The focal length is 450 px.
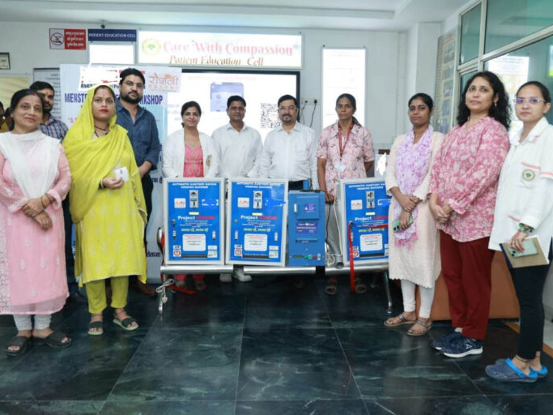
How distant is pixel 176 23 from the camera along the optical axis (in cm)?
603

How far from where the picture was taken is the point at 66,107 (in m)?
3.93

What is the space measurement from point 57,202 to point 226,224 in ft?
3.88

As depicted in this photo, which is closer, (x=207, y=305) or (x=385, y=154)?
(x=207, y=305)

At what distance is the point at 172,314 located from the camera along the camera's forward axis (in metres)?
3.31

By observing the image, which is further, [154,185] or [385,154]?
[385,154]

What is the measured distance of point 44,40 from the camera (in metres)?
6.17

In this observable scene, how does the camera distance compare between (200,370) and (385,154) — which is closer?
(200,370)

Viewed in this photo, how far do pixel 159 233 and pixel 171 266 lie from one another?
1.07ft

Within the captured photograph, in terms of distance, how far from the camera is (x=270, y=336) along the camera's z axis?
2.89m

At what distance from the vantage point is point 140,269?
3.02m

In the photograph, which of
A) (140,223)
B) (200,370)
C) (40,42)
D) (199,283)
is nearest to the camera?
(200,370)

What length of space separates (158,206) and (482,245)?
264 centimetres

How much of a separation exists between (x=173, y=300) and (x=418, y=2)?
13.2 feet

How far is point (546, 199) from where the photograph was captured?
2069mm

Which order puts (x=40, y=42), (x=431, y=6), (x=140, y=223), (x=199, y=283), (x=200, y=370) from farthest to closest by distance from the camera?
(x=40, y=42) > (x=431, y=6) > (x=199, y=283) > (x=140, y=223) > (x=200, y=370)

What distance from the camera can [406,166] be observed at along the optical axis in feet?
9.53

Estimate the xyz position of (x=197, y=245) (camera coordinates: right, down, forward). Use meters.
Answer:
(-0.58, 0.28, 3.35)

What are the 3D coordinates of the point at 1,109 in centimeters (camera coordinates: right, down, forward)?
(-338, -121, 563)

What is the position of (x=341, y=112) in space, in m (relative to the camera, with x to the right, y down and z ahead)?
(0.52, -0.76, 3.62)

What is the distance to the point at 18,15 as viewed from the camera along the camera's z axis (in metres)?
5.82

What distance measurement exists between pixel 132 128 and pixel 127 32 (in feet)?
10.8

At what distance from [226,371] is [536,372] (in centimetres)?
160
